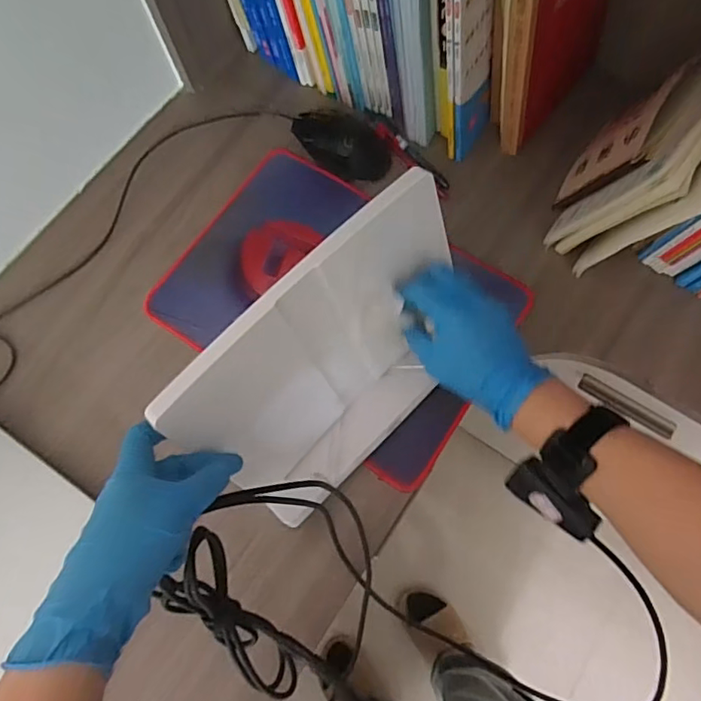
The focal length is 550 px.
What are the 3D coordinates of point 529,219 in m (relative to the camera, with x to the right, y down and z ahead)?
(0.200, -0.146, 0.602)

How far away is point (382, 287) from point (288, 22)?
14.30 inches

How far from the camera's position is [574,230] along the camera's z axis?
55.0cm

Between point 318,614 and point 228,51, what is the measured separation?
647 mm

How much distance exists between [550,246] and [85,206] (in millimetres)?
522

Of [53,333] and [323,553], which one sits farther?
[53,333]

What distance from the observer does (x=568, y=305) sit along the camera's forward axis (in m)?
0.566

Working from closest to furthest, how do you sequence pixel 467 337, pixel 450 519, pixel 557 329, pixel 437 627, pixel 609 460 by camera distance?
1. pixel 609 460
2. pixel 467 337
3. pixel 557 329
4. pixel 437 627
5. pixel 450 519

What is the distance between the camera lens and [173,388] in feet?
1.203

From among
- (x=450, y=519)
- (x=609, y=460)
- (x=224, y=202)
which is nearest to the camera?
(x=609, y=460)

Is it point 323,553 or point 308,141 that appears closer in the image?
point 323,553

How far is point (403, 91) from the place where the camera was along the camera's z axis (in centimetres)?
58.1

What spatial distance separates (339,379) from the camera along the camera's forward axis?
48.5 centimetres

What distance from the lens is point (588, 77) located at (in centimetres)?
63.0

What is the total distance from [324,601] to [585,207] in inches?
17.74

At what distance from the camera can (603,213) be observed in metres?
0.505

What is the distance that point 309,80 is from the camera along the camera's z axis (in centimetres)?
66.1

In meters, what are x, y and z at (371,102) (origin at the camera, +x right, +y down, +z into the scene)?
(0.025, -0.290, 0.638)

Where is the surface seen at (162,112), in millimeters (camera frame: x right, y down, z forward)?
(-230, -291, 674)

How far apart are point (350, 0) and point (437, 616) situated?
3.590 ft

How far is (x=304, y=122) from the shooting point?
62.3 cm

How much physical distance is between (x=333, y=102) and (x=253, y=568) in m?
0.526
